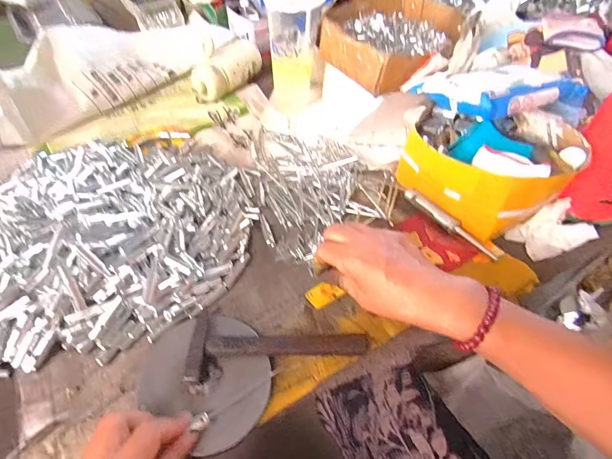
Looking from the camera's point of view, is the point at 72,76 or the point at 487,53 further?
the point at 72,76

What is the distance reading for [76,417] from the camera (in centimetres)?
31.2

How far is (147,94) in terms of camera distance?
0.660 m

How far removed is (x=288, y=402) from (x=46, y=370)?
0.827ft

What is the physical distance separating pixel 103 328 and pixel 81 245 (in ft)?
0.296

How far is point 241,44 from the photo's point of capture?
66.1cm

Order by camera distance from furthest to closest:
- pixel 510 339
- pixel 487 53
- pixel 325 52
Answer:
pixel 325 52 → pixel 487 53 → pixel 510 339

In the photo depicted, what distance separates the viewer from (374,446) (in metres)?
0.426

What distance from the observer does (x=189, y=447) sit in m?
0.290

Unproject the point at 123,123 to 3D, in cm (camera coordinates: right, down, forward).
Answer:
(-33.0, -19.1, 60.8)

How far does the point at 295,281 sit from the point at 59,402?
0.882ft

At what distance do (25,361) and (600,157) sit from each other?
2.118 ft

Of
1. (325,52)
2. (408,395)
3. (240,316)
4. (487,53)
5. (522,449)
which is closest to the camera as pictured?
(240,316)

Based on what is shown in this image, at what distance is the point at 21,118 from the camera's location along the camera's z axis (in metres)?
0.536

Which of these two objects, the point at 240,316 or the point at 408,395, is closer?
the point at 240,316

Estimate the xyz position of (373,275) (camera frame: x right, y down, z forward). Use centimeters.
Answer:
(6.2, 4.3, 34.7)

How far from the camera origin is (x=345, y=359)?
1.173ft

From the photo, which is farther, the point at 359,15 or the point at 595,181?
the point at 359,15

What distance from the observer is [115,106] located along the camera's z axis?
625 millimetres

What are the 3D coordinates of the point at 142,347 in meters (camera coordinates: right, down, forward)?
(-0.172, 0.124, 0.357)

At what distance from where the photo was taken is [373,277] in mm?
347

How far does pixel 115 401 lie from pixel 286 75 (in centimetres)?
53.1

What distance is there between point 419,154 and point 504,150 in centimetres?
9.1
